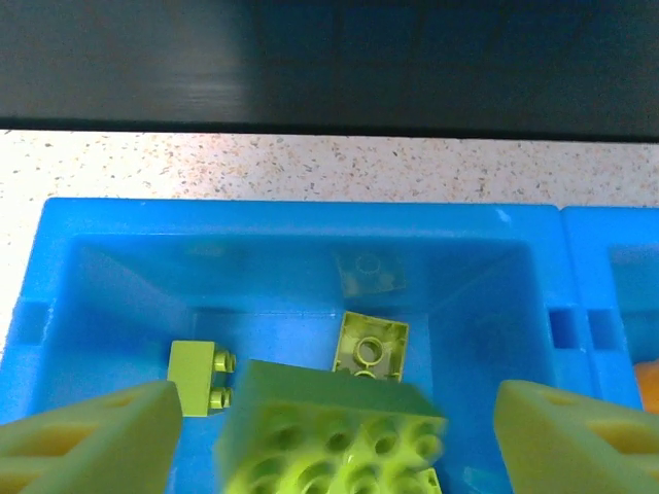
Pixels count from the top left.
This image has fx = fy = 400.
**Question:** Judging by the photo, is the blue bin near column 129, row 277 more to the left or more to the right than the lime green brick near column 372, row 347? Format: JSON
**Answer:** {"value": "left"}

**Question:** Picture the gripper moving 2 cm forward the way it points: would its fingertips end up past the blue bin near column 129, row 277? Format: JSON
**Answer:** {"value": false}

